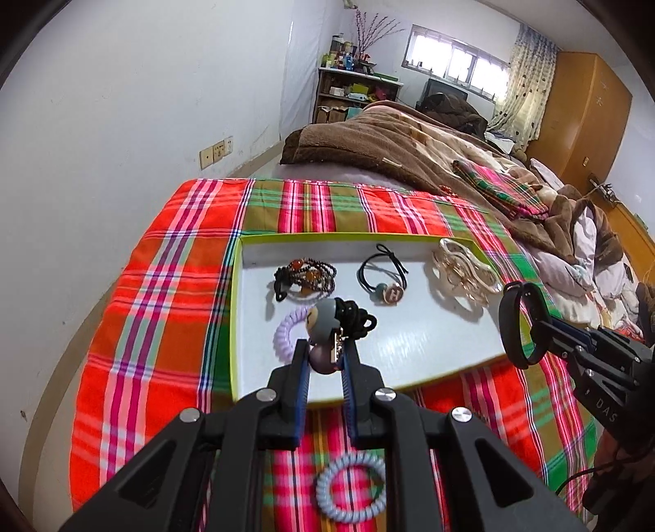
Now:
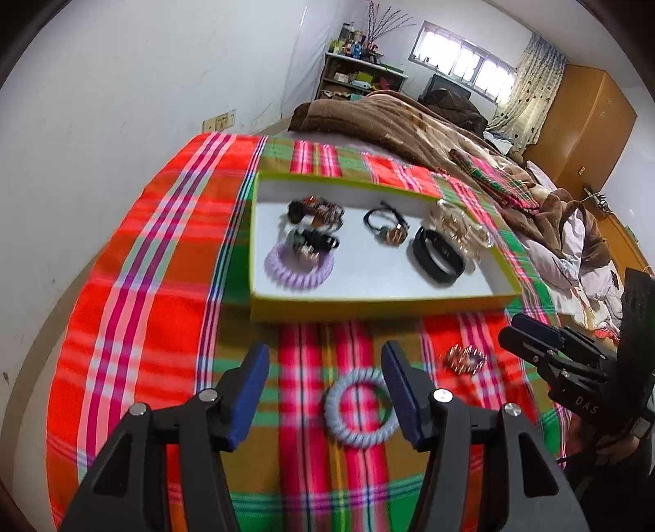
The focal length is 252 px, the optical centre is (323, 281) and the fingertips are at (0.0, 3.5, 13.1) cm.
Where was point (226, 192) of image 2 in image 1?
[211, 258]
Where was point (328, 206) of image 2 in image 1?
[318, 267]
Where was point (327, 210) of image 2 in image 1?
[317, 273]
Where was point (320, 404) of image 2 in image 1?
[312, 486]
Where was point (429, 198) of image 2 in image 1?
[431, 238]
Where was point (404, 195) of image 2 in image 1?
[403, 240]
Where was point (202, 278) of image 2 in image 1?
[191, 363]
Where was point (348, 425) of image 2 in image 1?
[339, 505]
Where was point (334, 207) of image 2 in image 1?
[325, 268]
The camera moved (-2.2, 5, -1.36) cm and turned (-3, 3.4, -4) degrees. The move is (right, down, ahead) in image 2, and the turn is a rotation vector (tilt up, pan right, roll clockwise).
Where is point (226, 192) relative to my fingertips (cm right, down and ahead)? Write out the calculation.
In image 1: (211, 258)
Lens distortion: too large to triangulate
Estimated depth ≈ 24.3 cm
Right of the camera ≈ -10.4 cm
Down from the camera ≈ -9.4 cm
Offset = (right, down, depth) − fingertips = (-10.4, -9.4, 24.3) − (0.0, 3.5, 13.1) = (-10.4, -12.9, 11.2) cm
Between the fingers? no
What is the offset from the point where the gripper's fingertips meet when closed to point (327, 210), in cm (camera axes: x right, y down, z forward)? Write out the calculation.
In image 1: (317, 273)
Lens distortion: small
Corrected for the turn = (317, 273) rotated by (3, -3.4, 4) degrees = (303, 259)
Shift in y = 259 − 210 = 49 px
Pixels from centre = 259 − 281 = -22 px
Depth = (focal length × move down − pixels from centre × move ahead) ÷ shift = (252 × 5 − (-22) × (-1.36)) ÷ 49 = (1260 − 29.92) ÷ 49 = 1230.08 ÷ 49 = 25.1 cm
Right of the camera = (x − centre x) × depth ÷ focal length = (327 − 323) × 25.1 ÷ 252 = 0.4 cm
Down from the camera = (y − centre y) × depth ÷ focal length = (210 − 281) × 25.1 ÷ 252 = -7.1 cm
Offset = (right, down, depth) − fingertips = (0.4, -7.1, 25.1) − (0.0, 3.5, 13.1) = (0.4, -10.6, 12.0) cm
Between the fingers? no
